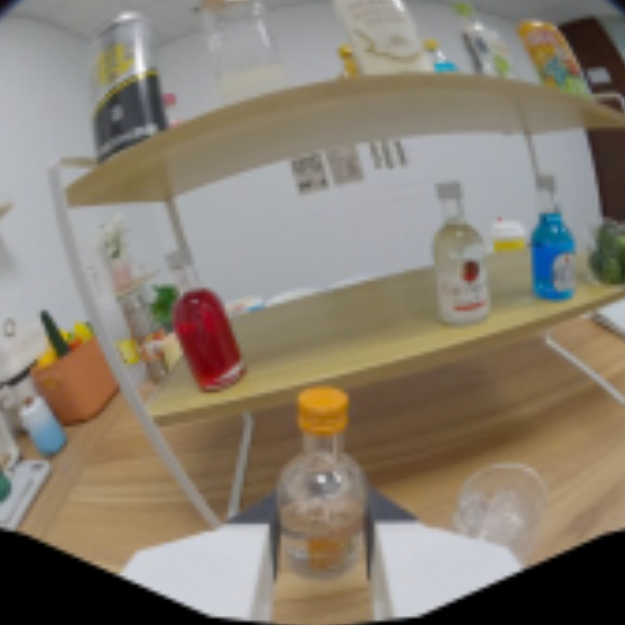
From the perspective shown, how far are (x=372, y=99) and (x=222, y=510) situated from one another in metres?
0.385

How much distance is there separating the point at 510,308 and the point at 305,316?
0.614 ft

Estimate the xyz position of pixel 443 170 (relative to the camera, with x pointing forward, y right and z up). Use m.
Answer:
(1.869, 0.845, 0.941)

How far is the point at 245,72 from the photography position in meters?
0.157

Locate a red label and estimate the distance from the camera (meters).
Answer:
(462, 260), 0.193 meters

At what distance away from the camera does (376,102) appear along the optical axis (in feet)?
0.558

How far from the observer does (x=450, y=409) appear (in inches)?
14.07

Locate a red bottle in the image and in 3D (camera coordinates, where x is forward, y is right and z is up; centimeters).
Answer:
[207,338], at (20.6, -6.8, -1.7)

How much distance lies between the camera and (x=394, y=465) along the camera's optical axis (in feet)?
0.994

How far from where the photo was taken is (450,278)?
0.201 meters

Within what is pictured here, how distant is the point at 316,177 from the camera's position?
187.1cm

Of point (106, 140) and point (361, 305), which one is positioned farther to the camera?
point (361, 305)

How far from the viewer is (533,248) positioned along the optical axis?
21.0 centimetres

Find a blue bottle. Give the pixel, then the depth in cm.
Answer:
(552, 256), 19.3 cm

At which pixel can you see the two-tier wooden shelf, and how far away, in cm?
[364,316], 27.6 cm

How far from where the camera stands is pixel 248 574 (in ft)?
0.197

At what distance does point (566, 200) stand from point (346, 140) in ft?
8.917

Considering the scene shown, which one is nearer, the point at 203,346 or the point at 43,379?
the point at 203,346

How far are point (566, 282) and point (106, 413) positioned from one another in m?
0.779

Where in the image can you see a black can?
(129,84)

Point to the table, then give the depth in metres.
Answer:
(458,421), 0.336 metres

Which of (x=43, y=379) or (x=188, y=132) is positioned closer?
(x=188, y=132)

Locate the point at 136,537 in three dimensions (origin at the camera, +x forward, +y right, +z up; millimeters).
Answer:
(261, -201, -249)
